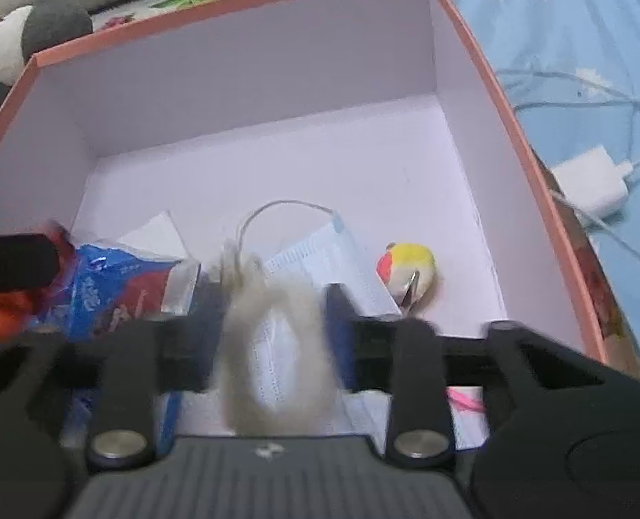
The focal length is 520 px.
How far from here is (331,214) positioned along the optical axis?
13.62 inches

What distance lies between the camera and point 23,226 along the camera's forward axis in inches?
12.53

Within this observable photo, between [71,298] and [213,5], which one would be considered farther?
[213,5]

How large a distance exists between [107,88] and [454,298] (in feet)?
0.98

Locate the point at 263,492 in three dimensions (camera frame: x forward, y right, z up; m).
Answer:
(0.053, -0.006, -0.026)

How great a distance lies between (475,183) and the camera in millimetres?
309

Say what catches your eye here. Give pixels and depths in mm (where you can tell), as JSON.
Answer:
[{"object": "face mask", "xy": [312, 257], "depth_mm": 312}, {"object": "small yellow-red plush", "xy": [406, 268], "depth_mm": 283}, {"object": "blue packet", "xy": [117, 284], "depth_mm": 272}, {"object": "blurred white fluffy ring", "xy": [274, 361]}]

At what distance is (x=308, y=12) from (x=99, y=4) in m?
0.40

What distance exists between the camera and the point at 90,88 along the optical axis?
1.188ft

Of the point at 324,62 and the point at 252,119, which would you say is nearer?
the point at 324,62

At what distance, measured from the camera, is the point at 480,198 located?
307 millimetres

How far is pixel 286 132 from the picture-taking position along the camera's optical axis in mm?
398

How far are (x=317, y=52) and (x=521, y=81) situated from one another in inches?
6.78

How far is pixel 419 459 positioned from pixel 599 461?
0.02m

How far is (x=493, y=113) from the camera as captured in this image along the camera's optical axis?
23.1cm

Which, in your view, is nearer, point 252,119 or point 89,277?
point 89,277

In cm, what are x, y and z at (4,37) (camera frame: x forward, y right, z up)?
(39.8, -30.8, 20.7)

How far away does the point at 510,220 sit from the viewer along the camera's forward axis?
241mm
